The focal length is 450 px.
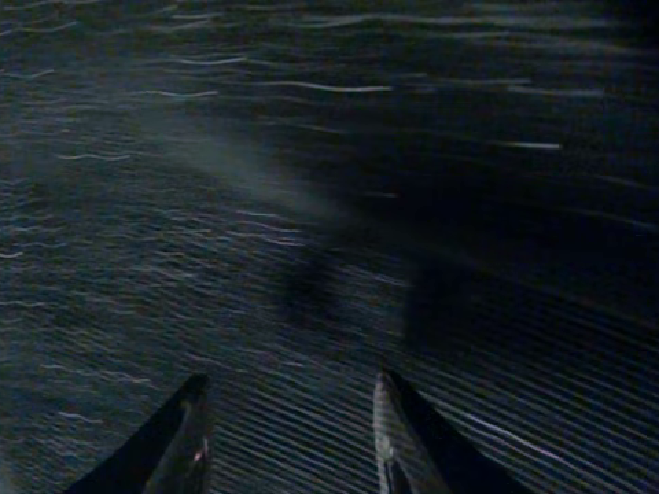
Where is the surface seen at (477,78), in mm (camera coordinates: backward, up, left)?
(-100, 37, -32)

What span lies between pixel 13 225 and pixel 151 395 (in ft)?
0.257

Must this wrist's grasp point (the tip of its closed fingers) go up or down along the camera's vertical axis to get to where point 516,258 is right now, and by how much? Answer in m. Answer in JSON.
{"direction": "up", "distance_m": 0.032}

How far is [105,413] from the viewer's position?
16.2 centimetres

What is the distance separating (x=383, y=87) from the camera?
4.14 inches

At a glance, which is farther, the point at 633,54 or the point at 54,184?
the point at 54,184

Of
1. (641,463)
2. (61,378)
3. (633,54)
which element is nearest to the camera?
(633,54)

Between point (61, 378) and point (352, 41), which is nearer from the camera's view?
point (352, 41)

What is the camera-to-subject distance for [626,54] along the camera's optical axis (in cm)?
9.2

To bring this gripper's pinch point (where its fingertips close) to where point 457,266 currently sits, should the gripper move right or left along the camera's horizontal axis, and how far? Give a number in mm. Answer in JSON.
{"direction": "right", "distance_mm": 40}

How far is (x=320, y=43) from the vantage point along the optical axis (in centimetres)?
10.6

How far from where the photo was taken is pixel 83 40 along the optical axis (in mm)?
122

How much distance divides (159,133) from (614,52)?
0.110m

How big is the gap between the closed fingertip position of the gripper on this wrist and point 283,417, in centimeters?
4.9

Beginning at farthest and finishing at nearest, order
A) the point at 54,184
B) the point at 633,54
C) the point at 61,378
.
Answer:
the point at 61,378
the point at 54,184
the point at 633,54

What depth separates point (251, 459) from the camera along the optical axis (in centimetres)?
14.8

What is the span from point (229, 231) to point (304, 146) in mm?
33

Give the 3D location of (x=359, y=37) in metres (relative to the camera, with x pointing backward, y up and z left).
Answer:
(-0.104, 0.048, -0.007)

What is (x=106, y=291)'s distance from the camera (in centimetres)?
14.6

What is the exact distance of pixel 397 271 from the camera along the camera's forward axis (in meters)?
0.117

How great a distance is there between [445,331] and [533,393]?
0.026 metres

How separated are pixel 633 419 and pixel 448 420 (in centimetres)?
4.2

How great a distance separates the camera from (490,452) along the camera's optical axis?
4.87 inches

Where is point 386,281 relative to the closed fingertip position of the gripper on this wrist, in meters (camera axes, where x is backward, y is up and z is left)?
(-0.024, 0.025, -0.023)

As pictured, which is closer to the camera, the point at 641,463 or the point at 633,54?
the point at 633,54

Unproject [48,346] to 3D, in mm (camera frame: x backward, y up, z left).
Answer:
(-161, -38, 107)

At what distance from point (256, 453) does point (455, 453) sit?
103 mm
